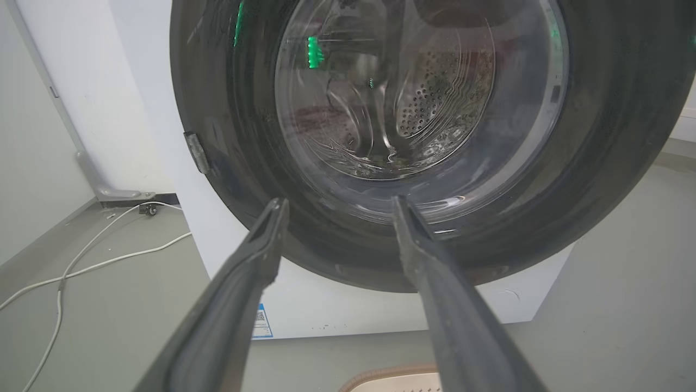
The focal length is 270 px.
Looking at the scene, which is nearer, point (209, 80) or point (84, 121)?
point (209, 80)

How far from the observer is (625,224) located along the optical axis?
2.717 feet

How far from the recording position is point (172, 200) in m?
1.031

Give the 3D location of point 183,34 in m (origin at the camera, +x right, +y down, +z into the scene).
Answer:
(-0.151, -0.144, 0.241)

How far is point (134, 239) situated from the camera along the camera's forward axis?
873mm

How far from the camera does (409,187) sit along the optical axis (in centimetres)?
40.6

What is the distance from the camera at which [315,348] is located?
0.541 metres

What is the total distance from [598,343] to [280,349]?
2.153 ft

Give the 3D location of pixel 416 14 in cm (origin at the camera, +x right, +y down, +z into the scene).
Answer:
(7.7, -19.1, 28.8)

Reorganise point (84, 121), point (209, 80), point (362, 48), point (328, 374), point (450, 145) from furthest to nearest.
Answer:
point (84, 121) > point (328, 374) > point (450, 145) > point (362, 48) > point (209, 80)

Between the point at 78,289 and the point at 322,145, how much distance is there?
853 millimetres

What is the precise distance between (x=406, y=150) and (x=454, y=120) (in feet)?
0.249

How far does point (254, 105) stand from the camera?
0.294 meters

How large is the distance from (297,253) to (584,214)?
0.378 m

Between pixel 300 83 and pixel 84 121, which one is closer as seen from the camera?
pixel 300 83

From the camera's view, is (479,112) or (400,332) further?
(400,332)

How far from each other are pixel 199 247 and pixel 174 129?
18.6cm

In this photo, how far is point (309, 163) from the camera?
36.4cm

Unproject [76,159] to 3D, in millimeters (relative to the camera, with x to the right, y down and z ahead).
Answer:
(-955, -106, 903)

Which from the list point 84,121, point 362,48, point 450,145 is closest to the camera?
point 362,48

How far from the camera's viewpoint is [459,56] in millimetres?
323

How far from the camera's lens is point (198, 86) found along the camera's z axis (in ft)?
0.861

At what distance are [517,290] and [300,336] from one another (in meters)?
0.423
